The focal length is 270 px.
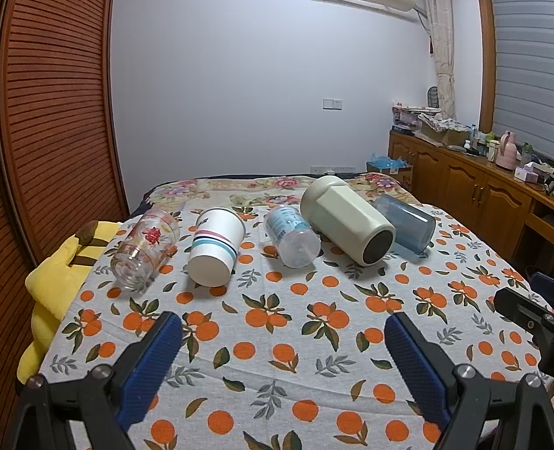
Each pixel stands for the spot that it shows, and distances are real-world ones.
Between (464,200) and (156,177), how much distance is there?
229.8cm

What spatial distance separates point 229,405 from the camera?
0.176 metres

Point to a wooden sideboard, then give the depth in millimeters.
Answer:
[484, 195], 1221 millimeters

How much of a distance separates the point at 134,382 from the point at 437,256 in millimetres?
421

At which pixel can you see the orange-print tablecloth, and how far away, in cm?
[287, 344], 23.5 cm

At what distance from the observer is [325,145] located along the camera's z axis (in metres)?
2.196

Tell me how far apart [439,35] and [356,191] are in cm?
170.5

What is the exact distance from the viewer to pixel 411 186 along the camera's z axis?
1950 millimetres

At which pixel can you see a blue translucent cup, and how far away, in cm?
(405, 223), 36.9 cm

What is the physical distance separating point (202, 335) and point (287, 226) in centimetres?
16.8

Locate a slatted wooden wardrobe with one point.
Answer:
(25, 125)

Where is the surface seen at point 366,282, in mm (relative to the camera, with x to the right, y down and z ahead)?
(110, 70, 318)

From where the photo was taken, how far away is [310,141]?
85.15 inches

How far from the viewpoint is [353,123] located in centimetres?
213.7

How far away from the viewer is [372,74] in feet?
6.358

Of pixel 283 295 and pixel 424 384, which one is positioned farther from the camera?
pixel 283 295

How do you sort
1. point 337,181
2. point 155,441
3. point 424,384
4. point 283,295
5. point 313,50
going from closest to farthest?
1. point 424,384
2. point 155,441
3. point 283,295
4. point 337,181
5. point 313,50

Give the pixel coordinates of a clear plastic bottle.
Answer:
[292,234]

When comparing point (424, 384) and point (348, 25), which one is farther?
point (348, 25)

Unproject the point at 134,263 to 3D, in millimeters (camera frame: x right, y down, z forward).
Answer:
(-172, 44, 292)

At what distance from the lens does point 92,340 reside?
21.6 centimetres

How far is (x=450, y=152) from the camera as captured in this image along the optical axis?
1484mm

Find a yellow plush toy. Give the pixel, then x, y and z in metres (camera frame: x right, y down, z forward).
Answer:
(55,274), at (-0.442, 0.089, 0.398)
